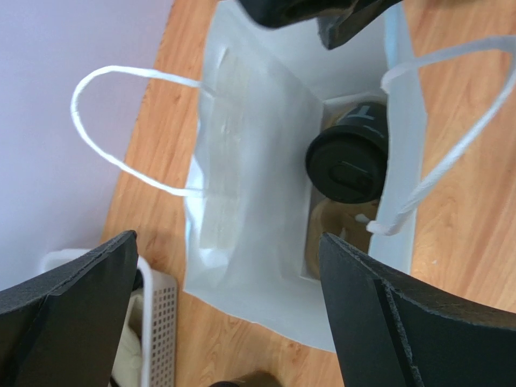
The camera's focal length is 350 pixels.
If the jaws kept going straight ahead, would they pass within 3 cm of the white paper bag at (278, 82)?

nope

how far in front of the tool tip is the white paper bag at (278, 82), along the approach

The approach depth from the fingertips to the white paper bag at (278, 82) is about 19.9 cm.

